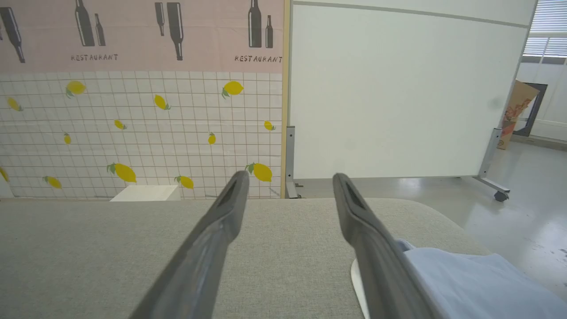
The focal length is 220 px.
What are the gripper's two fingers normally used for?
Grasping and holding objects.
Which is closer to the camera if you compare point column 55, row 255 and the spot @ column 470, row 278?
The spot @ column 470, row 278
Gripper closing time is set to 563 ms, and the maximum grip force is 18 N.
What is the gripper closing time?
The gripper closing time is set to 563 ms.
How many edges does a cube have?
Twelve edges.
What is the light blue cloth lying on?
The light blue cloth is on the grey table surface, partly over a white item.
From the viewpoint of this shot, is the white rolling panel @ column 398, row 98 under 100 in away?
Yep
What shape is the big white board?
The big white board is rectangular.
